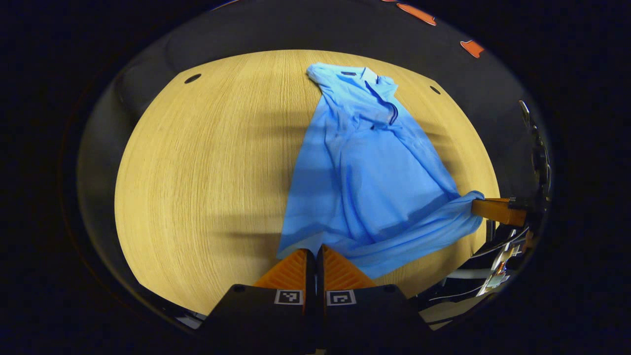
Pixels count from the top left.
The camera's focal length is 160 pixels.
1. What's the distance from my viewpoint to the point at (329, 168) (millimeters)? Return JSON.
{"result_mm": 194}
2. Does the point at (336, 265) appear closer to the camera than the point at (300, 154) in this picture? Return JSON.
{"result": true}
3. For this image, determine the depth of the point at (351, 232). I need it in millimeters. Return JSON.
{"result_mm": 165}
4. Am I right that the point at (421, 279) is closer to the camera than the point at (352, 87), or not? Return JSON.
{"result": true}
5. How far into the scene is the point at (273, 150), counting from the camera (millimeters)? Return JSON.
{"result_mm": 201}
